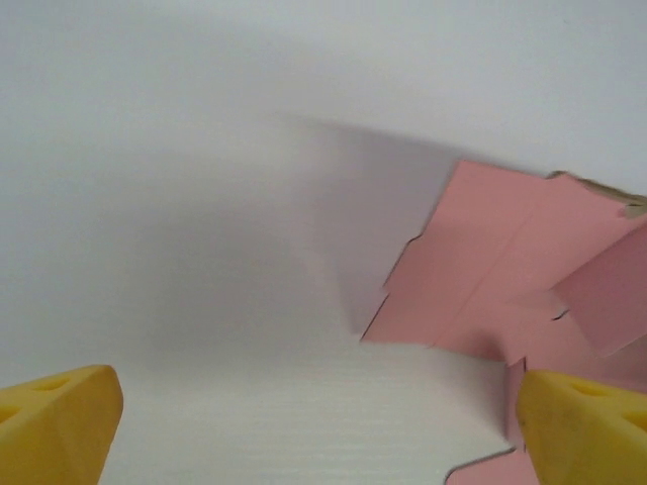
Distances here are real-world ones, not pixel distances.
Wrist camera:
Query: Between the spot at (116, 34) and the spot at (319, 245), how far is it?
Result: 149 millimeters
Query: Estimate the distance from the camera to the spot at (319, 245).
Result: 195 millimeters
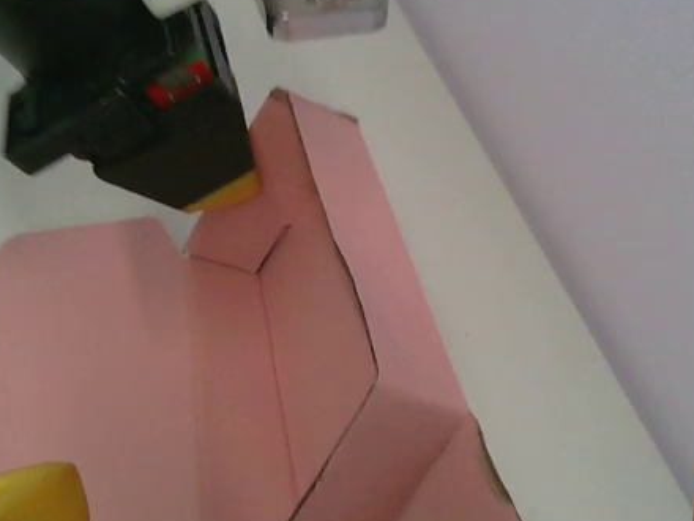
Query: Between the spot at (104, 190) and the spot at (606, 220), how far is it?
Result: 475 millimeters
Query: Estimate the distance from the camera to the spot at (579, 414).
Result: 536 millimeters
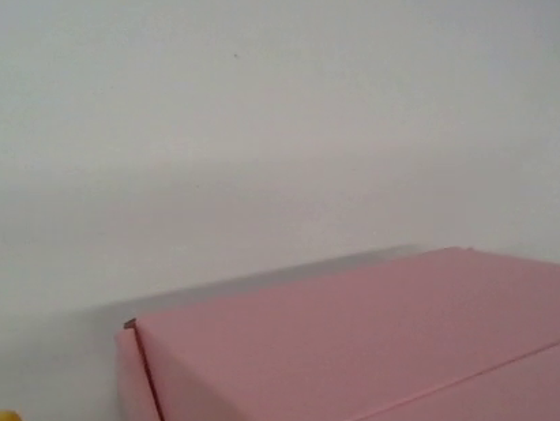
Query: Between the spot at (376, 221) and the spot at (312, 87), how far is it?
Result: 112 millimeters
Query: Estimate the distance from the camera to the spot at (376, 221).
Result: 288 millimeters
